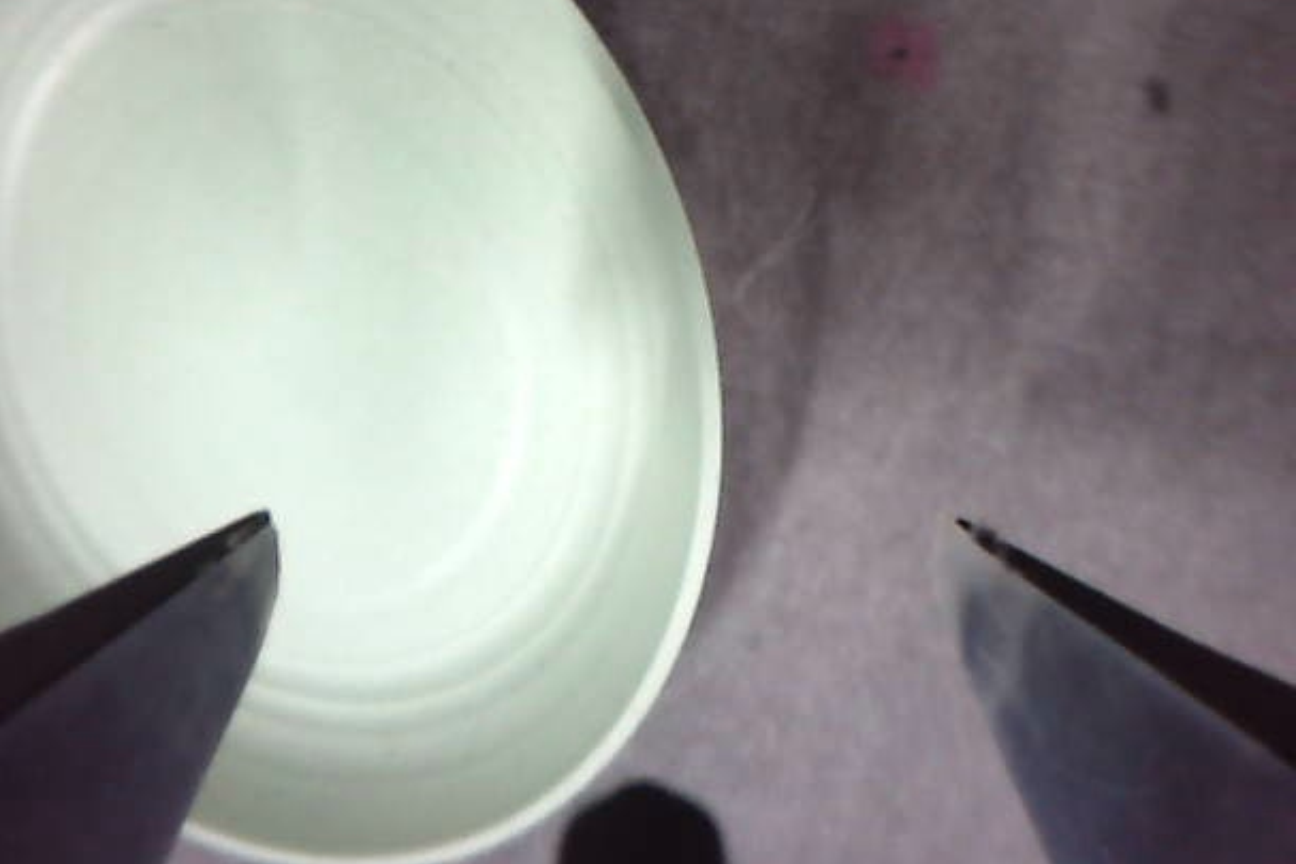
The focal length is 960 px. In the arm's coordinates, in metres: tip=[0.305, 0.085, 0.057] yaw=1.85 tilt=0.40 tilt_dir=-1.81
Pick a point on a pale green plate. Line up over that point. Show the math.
Pale green plate: pixel (310, 233)
Where the gripper would land: (691, 476)
Gap right in the image: about -0.086 m
Gap up in the image: about 0.038 m
Image right, in the arm's axes = (cos(yaw), sin(yaw)) = (cos(1.85), sin(1.85)) = (-0.276, 0.961)
Image up, in the arm's axes = (-sin(yaw), cos(yaw)) = (-0.961, -0.276)
Move = gap right * image right + gap up * image up = -0.086 * (-0.276, 0.961) + 0.038 * (-0.961, -0.276) = (-0.013, -0.093) m
Goal = tip + move = (0.305, 0.085) + (-0.013, -0.093) = (0.292, -0.008) m
Length of the move = sqrt((-0.013)^2 + (-0.093)^2) = 0.094 m
Lined up to begin with (within 0.02 m)? 0.094 >= 0.02, so no
